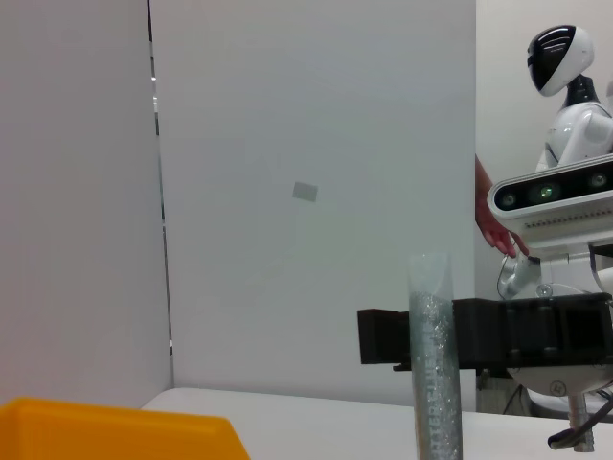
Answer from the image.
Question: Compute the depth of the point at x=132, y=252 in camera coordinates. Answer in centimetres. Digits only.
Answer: 72.5

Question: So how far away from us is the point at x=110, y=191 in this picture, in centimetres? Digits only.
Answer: 68.1

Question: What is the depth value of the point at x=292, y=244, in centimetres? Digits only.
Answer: 74.8

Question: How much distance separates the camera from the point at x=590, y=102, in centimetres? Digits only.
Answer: 178.2

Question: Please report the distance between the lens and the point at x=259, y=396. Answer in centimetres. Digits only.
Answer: 76.0

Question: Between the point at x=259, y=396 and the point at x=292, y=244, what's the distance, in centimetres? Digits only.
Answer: 20.2

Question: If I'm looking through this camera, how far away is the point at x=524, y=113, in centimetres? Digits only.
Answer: 230.9

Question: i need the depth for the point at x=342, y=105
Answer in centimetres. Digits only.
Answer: 70.7

